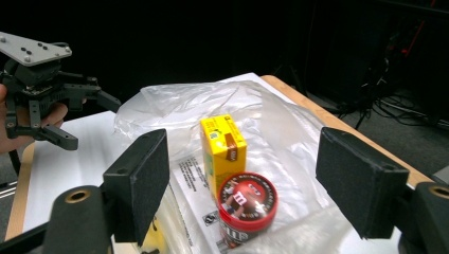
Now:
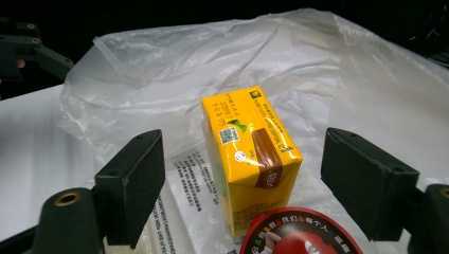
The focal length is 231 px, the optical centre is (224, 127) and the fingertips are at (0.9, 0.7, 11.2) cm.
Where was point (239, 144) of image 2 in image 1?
[218, 139]
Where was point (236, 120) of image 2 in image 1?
[217, 129]
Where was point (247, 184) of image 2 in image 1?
[222, 156]
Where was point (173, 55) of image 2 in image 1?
[184, 98]
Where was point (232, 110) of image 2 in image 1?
[215, 125]
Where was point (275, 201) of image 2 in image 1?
[237, 171]
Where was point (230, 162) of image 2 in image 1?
[214, 146]
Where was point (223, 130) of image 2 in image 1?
[211, 133]
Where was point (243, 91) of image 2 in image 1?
[221, 116]
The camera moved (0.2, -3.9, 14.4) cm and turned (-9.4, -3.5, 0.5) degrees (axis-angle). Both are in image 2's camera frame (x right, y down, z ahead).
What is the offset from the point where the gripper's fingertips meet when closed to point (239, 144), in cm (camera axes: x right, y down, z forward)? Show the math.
Match in image 1: (218, 139)
Lens distortion: small
Without the rotation = (218, 139) rotated by (9.4, 3.5, -0.5) degrees = (232, 101)
Parallax in y = 101 - 144 = -43 px
Pixels from centre = 101 - 127 = -26 px
Depth = (focal length * move down - pixels from centre * move ahead) / parallax = (231 * (-3.9) - (-26) * 14.4) / (-43) = (-900.9 - (-374.4)) / (-43) = -526.5 / (-43) = 12.2 cm
Right of the camera = (x - centre x) * depth / focal length = (239 - 224) * 12.2 / 231 = 0.8 cm
Down from the camera = (y - centre y) * depth / focal length = (144 - 127) * 12.2 / 231 = 0.9 cm
Offset = (right, down, depth) - fingertips = (0.8, 0.9, 12.2) - (0.9, 0.7, 11.2) = (-0.1, 0.2, 1.0) cm
Between the fingers? maybe
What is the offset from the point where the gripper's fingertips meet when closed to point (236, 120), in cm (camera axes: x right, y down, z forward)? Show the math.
Match in image 1: (217, 129)
Lens distortion: small
Without the rotation = (217, 129) rotated by (9.4, 3.5, -0.5) degrees = (231, 91)
Parallax in y = 91 - 120 = -29 px
Pixels from centre = 91 - 127 = -36 px
Depth = (focal length * move down - pixels from centre * move ahead) / parallax = (231 * (-3.9) - (-36) * 14.4) / (-29) = (-900.9 - (-518.4)) / (-29) = -382.5 / (-29) = 13.2 cm
Right of the camera = (x - centre x) * depth / focal length = (236 - 224) * 13.2 / 231 = 0.7 cm
Down from the camera = (y - centre y) * depth / focal length = (120 - 127) * 13.2 / 231 = -0.4 cm
Offset = (right, down, depth) - fingertips = (0.7, -0.4, 13.2) - (0.9, 0.7, 11.2) = (-0.2, -1.1, 2.0) cm
Between the fingers? no
